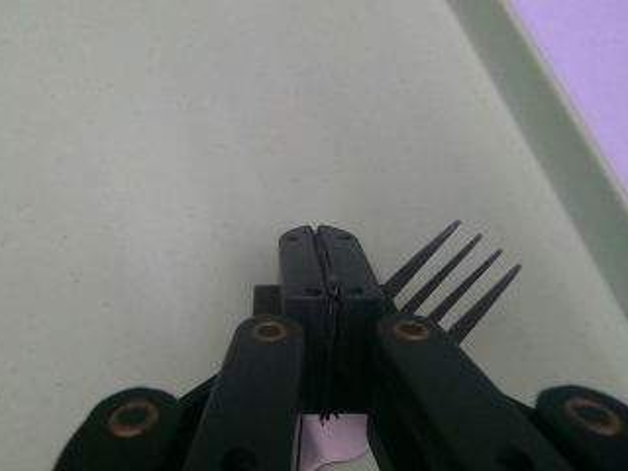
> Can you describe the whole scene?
A black two-fingered gripper reaches in from the bottom of the view over a pale grey-white surface with a raised edge. A fork lies beneath it, partly hidden, with its four tines sticking out to the right of the fingers. Beyond the raised edge, a purple area is visible in the upper right corner.
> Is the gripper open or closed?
Closed
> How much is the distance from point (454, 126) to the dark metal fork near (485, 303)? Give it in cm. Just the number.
5.4
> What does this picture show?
A black gripper is positioned above a fork lying on a pale, tray-like surface.
